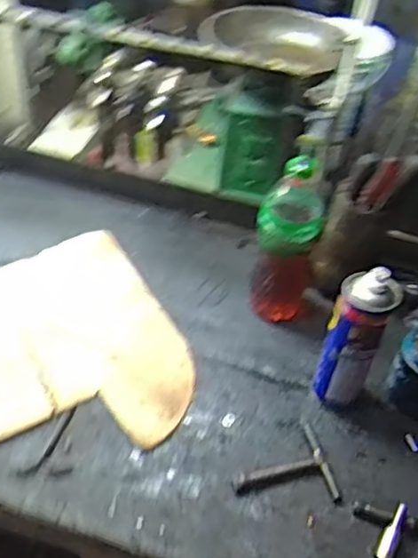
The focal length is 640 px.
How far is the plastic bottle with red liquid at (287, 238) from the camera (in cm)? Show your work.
Endpoints: (308, 155), (263, 320)
Real size: about 24.0 cm
Size in pixels = sqrt((308 - 263)^2 + (320 - 155)^2) = 171 px
Distance = focal length * real size / size in pixels = 640 * 24.0 / 171 = 89.8 cm
